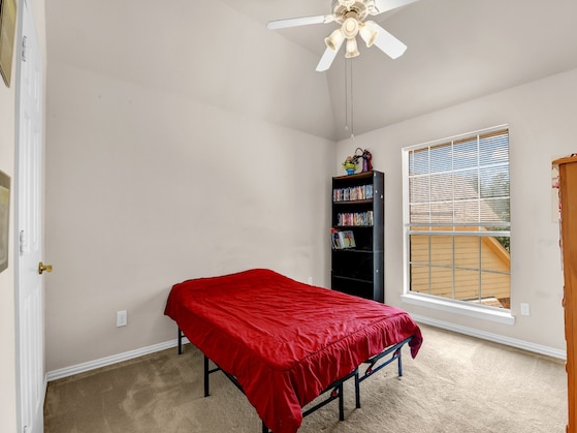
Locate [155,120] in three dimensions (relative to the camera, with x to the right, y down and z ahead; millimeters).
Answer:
(-1268, -918, 2813)

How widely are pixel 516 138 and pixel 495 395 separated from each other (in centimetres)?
226

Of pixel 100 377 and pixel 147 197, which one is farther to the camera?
pixel 147 197

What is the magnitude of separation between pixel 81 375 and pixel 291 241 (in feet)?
8.01

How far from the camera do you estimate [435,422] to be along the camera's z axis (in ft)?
5.62

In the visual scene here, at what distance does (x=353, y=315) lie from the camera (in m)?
2.04

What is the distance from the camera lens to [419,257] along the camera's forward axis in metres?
3.55

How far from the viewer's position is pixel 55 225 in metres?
2.34

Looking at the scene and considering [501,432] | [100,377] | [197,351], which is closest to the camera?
[501,432]

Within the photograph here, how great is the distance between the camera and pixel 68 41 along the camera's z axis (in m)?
2.33

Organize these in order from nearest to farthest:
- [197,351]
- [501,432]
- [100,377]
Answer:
[501,432]
[100,377]
[197,351]

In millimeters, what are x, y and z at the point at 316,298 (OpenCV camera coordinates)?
(249, 716, 2509)

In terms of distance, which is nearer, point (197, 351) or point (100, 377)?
point (100, 377)

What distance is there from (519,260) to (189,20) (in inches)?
147

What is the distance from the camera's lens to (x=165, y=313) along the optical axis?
2.77 m

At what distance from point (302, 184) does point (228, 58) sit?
1745 millimetres

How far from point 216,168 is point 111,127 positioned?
100 centimetres

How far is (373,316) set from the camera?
2004mm

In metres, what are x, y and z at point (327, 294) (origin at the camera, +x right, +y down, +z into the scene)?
(0.36, 0.71, 2.61)

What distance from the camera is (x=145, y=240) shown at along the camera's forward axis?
274 centimetres

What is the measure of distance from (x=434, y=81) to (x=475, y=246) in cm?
184

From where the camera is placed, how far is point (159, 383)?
7.25 ft

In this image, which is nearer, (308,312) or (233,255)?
(308,312)
